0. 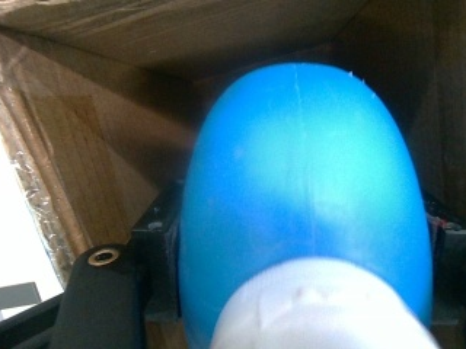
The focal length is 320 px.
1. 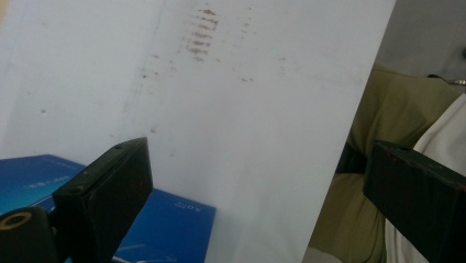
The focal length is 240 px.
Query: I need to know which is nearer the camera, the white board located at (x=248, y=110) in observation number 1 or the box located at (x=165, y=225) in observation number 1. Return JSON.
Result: {"answer": "box"}
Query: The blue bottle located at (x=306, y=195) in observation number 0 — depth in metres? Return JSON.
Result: {"answer_m": 0.064}
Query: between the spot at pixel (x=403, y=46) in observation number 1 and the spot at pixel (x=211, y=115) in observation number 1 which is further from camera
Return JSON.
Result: {"answer": "spot at pixel (x=403, y=46) in observation number 1"}
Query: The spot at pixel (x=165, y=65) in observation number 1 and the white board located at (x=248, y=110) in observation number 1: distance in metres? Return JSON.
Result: {"answer_m": 0.127}
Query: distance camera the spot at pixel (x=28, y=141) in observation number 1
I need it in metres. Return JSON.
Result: {"answer_m": 0.326}
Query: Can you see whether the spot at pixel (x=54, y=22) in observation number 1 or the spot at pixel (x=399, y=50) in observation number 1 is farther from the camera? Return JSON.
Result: {"answer": "spot at pixel (x=399, y=50) in observation number 1"}
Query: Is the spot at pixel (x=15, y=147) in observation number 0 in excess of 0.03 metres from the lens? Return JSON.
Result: {"answer": true}
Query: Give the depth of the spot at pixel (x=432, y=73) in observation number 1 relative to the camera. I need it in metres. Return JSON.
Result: {"answer_m": 1.020}
